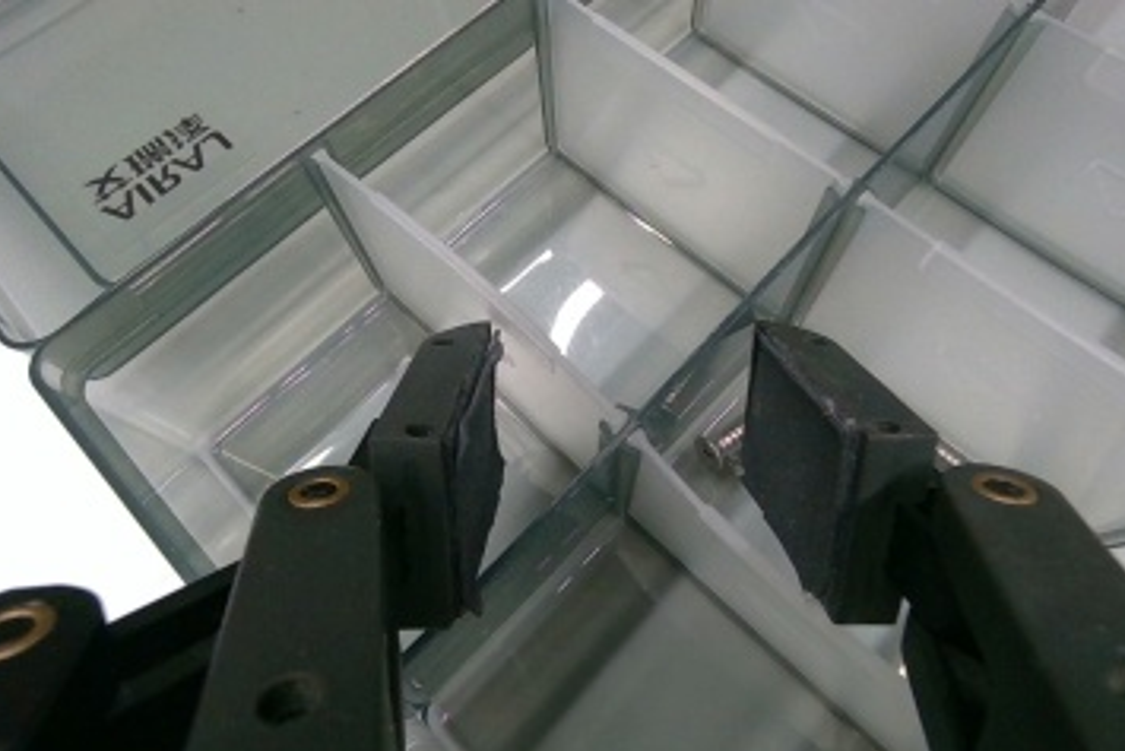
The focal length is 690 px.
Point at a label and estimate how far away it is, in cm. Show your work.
Position in the image: (137, 182)
Endpoints: (100, 207), (212, 130)
Span in the image = sqrt((212 - 100)**2 + (207 - 130)**2) = 136 px
Real span ~ 3.0 cm
Distance = focal length * real span / span in the image = 690 * 3.0 / 136 = 15.2 cm
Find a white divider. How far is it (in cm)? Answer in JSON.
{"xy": [432, 280], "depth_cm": 10.9}
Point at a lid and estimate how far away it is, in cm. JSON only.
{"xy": [106, 115], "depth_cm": 16.2}
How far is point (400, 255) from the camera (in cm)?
10.9
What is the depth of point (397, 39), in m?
0.17
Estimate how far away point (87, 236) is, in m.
0.15
